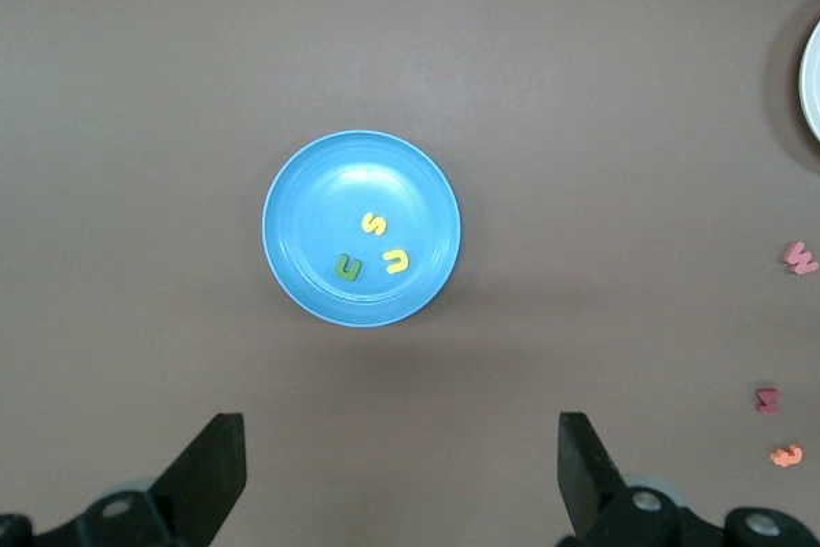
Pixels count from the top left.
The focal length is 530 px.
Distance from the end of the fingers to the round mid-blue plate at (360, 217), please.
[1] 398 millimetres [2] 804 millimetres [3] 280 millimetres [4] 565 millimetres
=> 1
